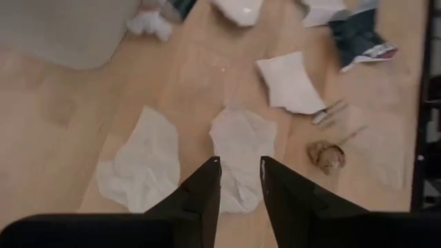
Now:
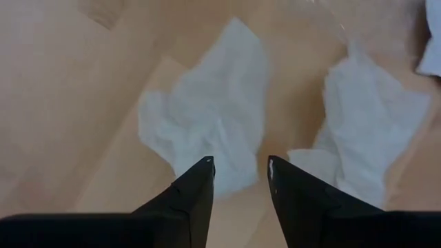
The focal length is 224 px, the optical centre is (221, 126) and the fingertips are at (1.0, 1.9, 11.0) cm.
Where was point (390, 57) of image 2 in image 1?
[251, 102]
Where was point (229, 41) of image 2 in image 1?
[146, 120]
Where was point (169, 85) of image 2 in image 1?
[114, 154]
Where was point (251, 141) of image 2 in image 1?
[174, 177]
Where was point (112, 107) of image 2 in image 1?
[77, 178]
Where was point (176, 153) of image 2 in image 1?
[127, 197]
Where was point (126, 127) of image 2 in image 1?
[89, 188]
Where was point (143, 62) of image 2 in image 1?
[93, 143]
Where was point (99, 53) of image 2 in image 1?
[61, 144]
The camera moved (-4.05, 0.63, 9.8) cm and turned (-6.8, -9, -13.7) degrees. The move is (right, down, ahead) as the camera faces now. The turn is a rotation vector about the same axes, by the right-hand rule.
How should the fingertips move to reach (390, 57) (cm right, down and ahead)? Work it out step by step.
Same point in image 1: (251, 102)
Lens distortion: small
Corrected for the turn = (251, 102) rotated by (6.8, 9, 13.7) degrees = (297, 86)
Parallax in x = 297 - 390 = -93 px
Pixels from centre = 297 - 221 = 76 px
Depth = (focal length * move right - pixels from centre * move ahead) / parallax = (224 * (-4.05) - 76 * 9.8) / (-93) = (-907.2 - 744.8) / (-93) = -1652 / (-93) = 17.8 cm
Right of the camera ≈ 13.6 cm
Down from the camera ≈ -5.5 cm
From the fingertips = (right, down, depth) - fingertips = (13.6, -5.5, 17.8) - (1.0, 1.9, 11.0) = (12.6, -7.4, 6.8) cm
Between the fingers? no
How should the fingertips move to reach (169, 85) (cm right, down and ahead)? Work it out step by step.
Same point in image 1: (114, 154)
Lens distortion: small
Corrected for the turn = (114, 154) rotated by (6.8, 9, 13.7) degrees = (154, 106)
Parallax in y = 106 - 85 = 21 px
Pixels from centre = 106 - 126 = -20 px
Depth = (focal length * move down - pixels from centre * move ahead) / parallax = (224 * 0.63 - (-20) * 9.8) / 21 = (141.12 - (-196)) / 21 = 337.12 / 21 = 16.1 cm
Right of the camera = (x - centre x) * depth / focal length = (169 - 221) * 16.1 / 224 = -3.7 cm
Down from the camera = (y - centre y) * depth / focal length = (85 - 126) * 16.1 / 224 = -2.9 cm
From the fingertips = (right, down, depth) - fingertips = (-3.7, -2.9, 16.1) - (1.0, 1.9, 11.0) = (-4.7, -4.8, 5.1) cm
Between the fingers? no
